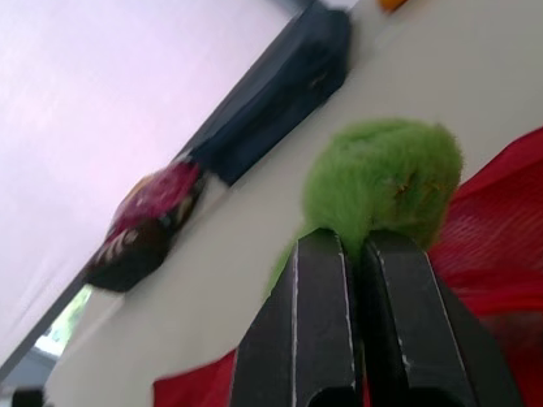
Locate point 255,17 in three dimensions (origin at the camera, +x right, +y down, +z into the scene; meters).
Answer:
(-0.026, -0.306, 0.840)

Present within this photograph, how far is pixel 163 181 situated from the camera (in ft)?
2.41

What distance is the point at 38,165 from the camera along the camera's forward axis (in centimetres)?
98.5

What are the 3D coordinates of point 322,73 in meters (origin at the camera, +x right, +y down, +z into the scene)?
(0.053, -0.136, 0.531)

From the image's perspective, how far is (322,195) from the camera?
0.10 meters

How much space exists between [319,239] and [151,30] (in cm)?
84.7

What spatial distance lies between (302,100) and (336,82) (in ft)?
0.14

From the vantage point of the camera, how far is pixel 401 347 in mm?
62

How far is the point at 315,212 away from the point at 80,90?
907 mm

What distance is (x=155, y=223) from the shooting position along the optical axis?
0.70 m

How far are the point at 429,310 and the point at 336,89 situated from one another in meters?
0.48

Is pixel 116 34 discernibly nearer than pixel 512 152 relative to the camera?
No

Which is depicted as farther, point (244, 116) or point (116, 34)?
point (116, 34)

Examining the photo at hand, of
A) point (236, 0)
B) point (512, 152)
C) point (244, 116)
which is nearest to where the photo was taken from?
point (512, 152)

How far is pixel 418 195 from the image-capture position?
97 mm

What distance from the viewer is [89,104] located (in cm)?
92.1

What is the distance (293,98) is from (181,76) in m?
0.41

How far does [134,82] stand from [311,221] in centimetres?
86.5

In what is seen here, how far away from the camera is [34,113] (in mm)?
937

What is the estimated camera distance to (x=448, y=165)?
100 mm

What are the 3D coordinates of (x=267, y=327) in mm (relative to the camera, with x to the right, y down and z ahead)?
(-1, 17, 68)

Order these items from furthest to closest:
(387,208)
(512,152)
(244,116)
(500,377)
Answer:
(244,116)
(512,152)
(387,208)
(500,377)

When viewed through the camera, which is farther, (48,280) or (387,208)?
(48,280)
